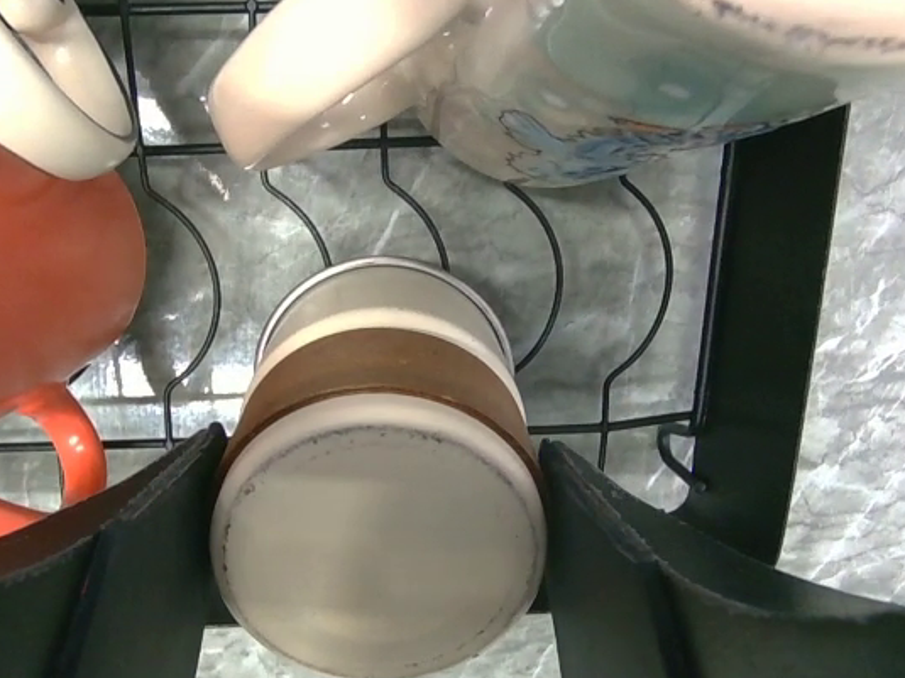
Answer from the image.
What distance separates the orange-red mug located at (9, 266) from the camera in m?
Answer: 0.135
sideways offset the orange-red mug located at (9, 266) vs gripper
Measure in m.
Answer: left 0.078
